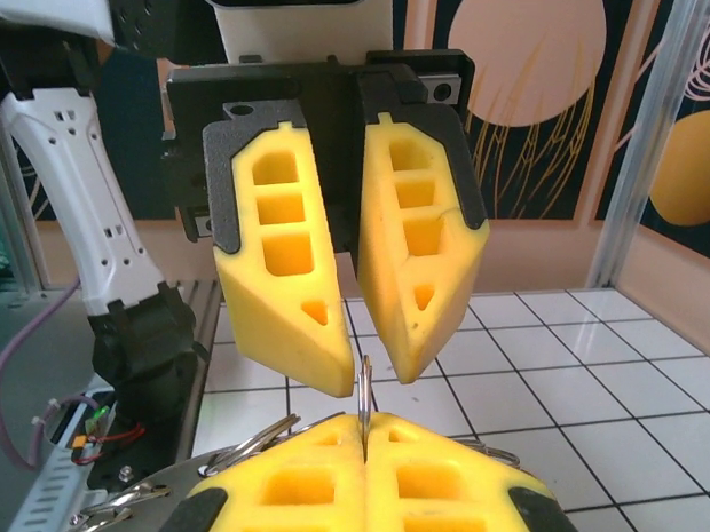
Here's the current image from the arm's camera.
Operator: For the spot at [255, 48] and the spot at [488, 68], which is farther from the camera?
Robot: the spot at [488, 68]
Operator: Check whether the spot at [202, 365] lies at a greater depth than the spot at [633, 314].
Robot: no
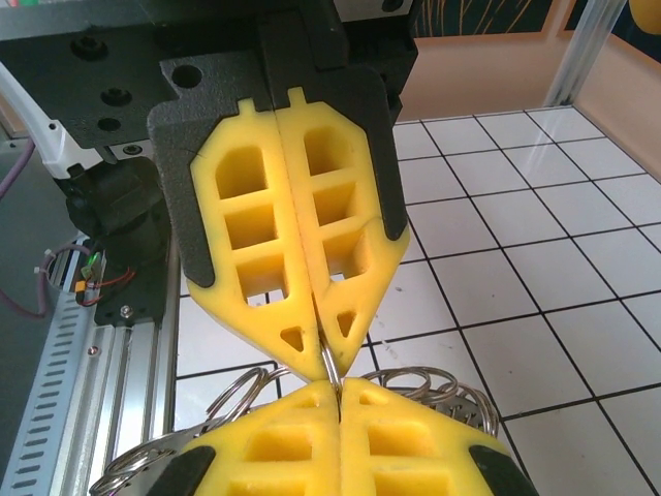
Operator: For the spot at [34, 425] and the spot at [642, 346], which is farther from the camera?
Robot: the spot at [642, 346]
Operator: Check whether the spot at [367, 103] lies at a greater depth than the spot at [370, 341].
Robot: no
